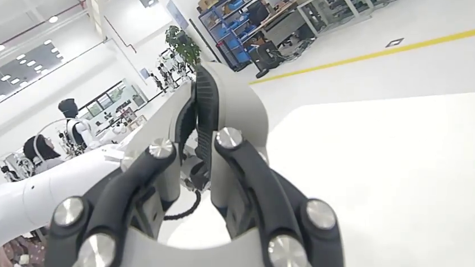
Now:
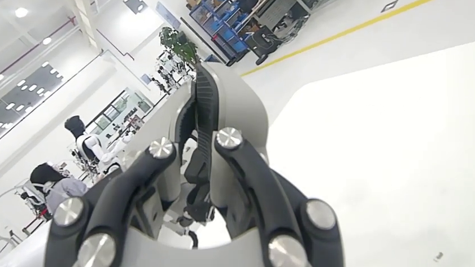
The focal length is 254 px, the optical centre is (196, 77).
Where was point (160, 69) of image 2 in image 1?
[160, 66]
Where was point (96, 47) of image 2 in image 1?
[101, 33]
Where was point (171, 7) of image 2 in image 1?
[182, 7]
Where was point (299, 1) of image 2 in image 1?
[307, 22]
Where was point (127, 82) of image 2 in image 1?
[125, 73]
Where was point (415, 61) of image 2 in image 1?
[411, 102]
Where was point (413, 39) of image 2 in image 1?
[413, 78]
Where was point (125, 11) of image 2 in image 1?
[135, 3]
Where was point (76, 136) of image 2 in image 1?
[68, 118]
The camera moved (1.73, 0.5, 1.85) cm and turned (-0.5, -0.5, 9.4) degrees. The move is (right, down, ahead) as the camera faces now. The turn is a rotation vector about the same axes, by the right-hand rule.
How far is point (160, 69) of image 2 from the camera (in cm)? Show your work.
Match in image 1: (160, 66)
Lens distortion: small
Without the rotation = (160, 66) rotated by (0.5, 0.5, -9.4) degrees = (161, 70)
Parallax in x = 161 − 160 = 1 px, too small to triangulate
Depth by eye ≈ 658.6 cm
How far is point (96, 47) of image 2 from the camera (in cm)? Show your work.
Match in image 1: (101, 33)
Lens distortion: small
Without the rotation = (101, 33) rotated by (0.5, 0.5, -9.4) degrees = (97, 47)
Parallax in x = 97 − 96 = 1 px, too small to triangulate
Depth by eye ≈ 689.5 cm
